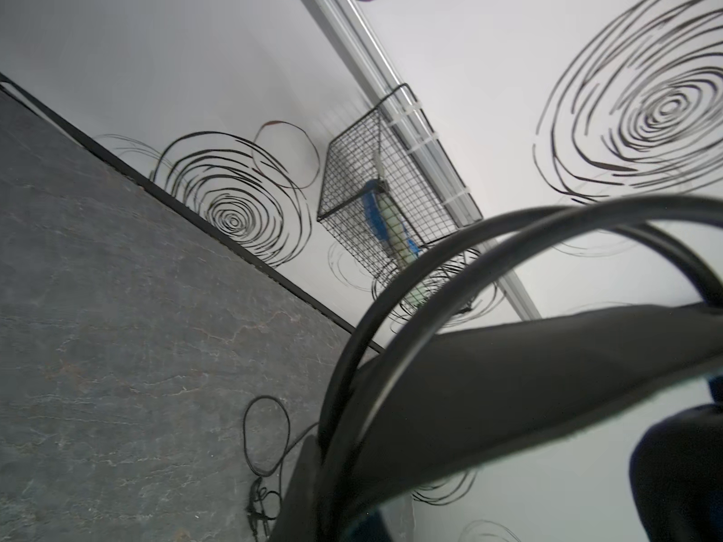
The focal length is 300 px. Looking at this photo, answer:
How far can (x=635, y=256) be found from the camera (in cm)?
64.2

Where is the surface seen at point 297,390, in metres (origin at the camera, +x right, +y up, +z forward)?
(-0.139, -0.238, 0.629)

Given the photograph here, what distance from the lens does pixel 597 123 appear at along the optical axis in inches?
17.86

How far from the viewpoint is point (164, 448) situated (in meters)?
0.40

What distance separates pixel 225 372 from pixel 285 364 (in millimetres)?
142

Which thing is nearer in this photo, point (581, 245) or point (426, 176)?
point (426, 176)

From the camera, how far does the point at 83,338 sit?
0.36m

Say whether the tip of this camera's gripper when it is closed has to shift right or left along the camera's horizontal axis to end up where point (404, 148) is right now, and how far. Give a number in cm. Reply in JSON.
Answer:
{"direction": "right", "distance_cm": 7.0}

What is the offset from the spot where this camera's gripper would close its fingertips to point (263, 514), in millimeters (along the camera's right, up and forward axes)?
(-155, -327, 391)

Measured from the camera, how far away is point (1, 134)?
1.166ft

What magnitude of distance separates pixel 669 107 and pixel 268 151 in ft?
1.82

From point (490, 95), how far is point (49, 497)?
2.287ft

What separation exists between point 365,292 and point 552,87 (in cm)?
51.7

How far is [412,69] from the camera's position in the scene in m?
0.41

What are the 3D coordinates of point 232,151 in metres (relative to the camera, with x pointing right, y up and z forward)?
(-0.226, 0.193, 0.507)

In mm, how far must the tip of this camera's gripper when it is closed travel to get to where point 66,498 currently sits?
429

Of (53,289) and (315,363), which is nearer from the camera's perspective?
(53,289)

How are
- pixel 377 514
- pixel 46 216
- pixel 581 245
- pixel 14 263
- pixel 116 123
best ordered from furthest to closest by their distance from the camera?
pixel 581 245
pixel 116 123
pixel 46 216
pixel 14 263
pixel 377 514

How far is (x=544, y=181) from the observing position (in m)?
0.53

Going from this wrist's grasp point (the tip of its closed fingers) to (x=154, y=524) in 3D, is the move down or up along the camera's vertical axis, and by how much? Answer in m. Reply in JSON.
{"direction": "down", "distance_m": 0.256}

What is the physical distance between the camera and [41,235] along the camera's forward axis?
0.36 meters

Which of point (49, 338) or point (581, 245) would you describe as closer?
point (49, 338)

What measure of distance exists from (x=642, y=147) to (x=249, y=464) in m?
0.75

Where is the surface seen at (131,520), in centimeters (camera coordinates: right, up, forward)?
(-28.8, -29.2, 34.4)

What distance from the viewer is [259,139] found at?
490 mm

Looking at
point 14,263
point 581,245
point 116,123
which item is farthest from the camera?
point 581,245

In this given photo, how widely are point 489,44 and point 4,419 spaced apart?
67.8 cm
